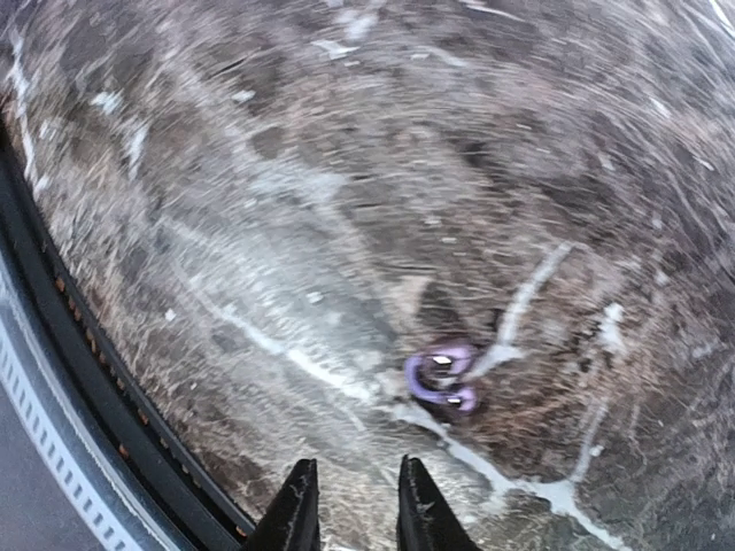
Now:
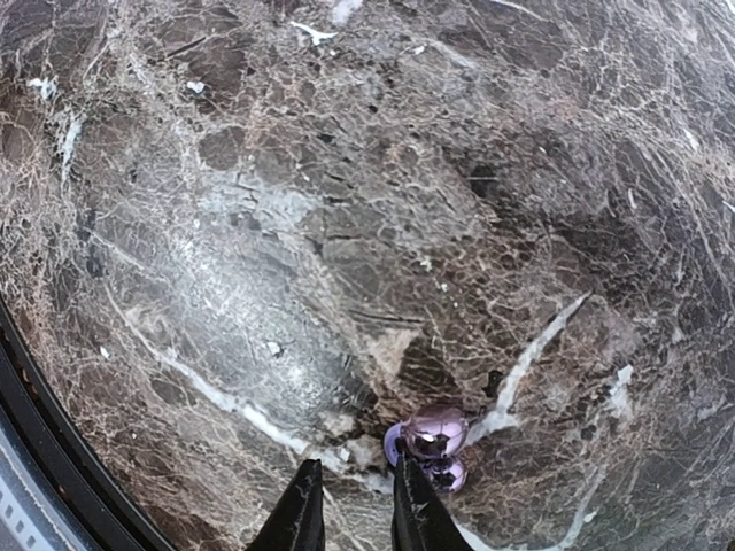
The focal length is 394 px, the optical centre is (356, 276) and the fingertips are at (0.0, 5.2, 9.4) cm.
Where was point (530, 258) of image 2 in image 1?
[518, 214]
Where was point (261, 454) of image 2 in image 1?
[303, 391]
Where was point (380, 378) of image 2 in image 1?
[400, 317]
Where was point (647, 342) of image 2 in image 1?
[632, 284]
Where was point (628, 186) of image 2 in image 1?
[602, 151]
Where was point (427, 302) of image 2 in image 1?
[435, 253]
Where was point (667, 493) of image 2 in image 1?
[671, 431]
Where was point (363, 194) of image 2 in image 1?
[380, 171]
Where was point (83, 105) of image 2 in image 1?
[144, 117]
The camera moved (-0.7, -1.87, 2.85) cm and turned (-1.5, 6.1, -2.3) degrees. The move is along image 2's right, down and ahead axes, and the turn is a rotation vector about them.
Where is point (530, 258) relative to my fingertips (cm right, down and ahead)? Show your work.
Same point in image 1: (518, 214)
Lens distortion: small
With the camera's turn undone = (518, 214) rotated by (1.5, -6.1, 2.3) degrees = (474, 211)
Disparity in x = 474 - 530 = -56 px
Pixels from centre = 474 - 356 = 118 px
Depth = (focal length · move right - pixels from centre · move ahead) / disparity = (394 · (-0.7) - 118 · 2.85) / (-56) = (-275.8 - 336.3) / (-56) = -612.1 / (-56) = 10.9 cm
Right of the camera ≈ 5.1 cm
Down from the camera ≈ -0.5 cm
From the fingertips = (right, down, depth) - fingertips = (5.1, -0.5, 10.9) - (0.0, 5.2, 9.4) = (5.1, -5.7, 1.5) cm
Between the fingers? no
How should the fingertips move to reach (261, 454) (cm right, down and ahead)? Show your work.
Same point in image 1: (303, 391)
Lens distortion: too large to triangulate
Depth ≈ 12.0 cm
Right of the camera ≈ -3.2 cm
Down from the camera ≈ 5.9 cm
From the fingertips = (right, down, depth) - fingertips = (-3.2, 5.9, 12.0) - (0.0, 5.2, 9.4) = (-3.2, 0.7, 2.6) cm
Between the fingers? no
